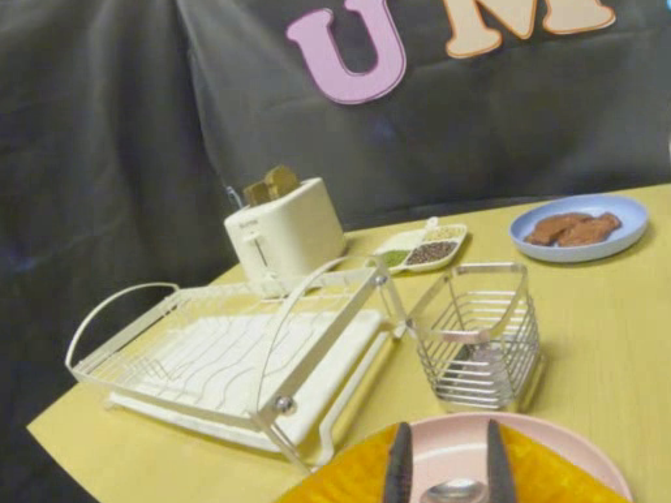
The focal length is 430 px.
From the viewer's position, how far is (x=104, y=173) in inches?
40.85

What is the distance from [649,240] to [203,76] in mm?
1274

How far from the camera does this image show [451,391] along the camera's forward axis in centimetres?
33.0

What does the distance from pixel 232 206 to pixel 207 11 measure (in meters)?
0.729

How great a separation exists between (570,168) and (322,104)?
62.2 centimetres

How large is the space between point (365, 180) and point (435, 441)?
851 millimetres

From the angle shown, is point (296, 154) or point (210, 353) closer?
point (210, 353)

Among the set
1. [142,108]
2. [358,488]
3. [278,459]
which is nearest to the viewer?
[358,488]

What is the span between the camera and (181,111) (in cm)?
122.1

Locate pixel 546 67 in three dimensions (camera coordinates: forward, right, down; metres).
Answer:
(0.710, 0.396, -0.438)

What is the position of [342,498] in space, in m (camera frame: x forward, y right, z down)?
(0.095, -0.003, 0.074)

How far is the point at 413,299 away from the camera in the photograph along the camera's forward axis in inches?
23.34

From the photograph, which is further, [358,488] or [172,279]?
[172,279]

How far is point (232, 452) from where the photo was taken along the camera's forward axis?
0.401m

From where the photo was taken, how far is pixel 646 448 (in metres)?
0.215

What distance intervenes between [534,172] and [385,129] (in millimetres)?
367

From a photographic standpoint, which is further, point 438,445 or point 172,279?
point 172,279

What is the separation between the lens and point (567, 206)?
0.621m

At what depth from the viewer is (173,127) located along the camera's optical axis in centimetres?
120.5

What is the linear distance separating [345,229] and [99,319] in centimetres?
73.3

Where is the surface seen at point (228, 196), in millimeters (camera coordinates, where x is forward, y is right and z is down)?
(1330, -348, -198)

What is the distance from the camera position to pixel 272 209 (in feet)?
2.226

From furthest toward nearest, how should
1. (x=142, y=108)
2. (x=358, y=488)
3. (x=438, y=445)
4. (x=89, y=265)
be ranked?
(x=142, y=108), (x=89, y=265), (x=438, y=445), (x=358, y=488)
